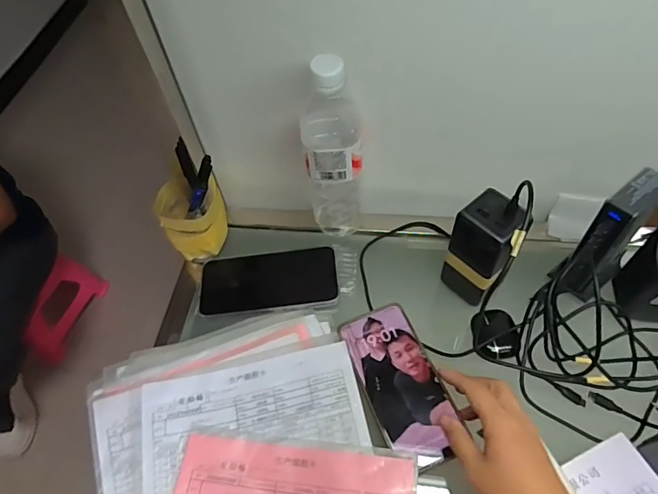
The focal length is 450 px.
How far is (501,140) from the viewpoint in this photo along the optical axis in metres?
0.56

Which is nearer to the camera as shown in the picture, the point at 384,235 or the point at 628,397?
the point at 628,397

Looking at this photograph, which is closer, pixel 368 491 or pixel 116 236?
pixel 368 491

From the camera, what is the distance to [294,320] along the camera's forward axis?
1.645ft

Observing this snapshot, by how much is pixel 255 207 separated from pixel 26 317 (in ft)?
2.43

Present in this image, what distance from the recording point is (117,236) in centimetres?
153.7

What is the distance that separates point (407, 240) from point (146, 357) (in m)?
0.33

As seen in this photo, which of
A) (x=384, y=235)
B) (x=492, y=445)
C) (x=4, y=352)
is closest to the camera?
(x=492, y=445)

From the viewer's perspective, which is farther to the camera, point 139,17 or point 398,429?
point 398,429

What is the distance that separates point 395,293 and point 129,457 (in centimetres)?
34.3

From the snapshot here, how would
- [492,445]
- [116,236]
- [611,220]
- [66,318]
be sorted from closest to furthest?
[492,445]
[611,220]
[66,318]
[116,236]

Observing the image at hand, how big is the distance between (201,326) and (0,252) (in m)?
0.70

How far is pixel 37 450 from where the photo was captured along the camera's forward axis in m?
1.22

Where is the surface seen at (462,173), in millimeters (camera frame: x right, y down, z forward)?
(174, -95, 590)

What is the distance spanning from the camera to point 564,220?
1.780ft

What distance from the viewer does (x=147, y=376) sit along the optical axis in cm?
46.2

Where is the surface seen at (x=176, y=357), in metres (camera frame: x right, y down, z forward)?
(-0.162, 0.117, 0.480)

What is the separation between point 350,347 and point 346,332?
18 millimetres

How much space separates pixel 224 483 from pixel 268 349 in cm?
13.0

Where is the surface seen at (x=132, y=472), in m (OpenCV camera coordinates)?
(-0.180, 0.206, 0.414)

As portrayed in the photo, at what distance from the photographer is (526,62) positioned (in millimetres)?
522

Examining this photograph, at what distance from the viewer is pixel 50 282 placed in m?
1.21

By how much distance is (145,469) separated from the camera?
41.6 centimetres
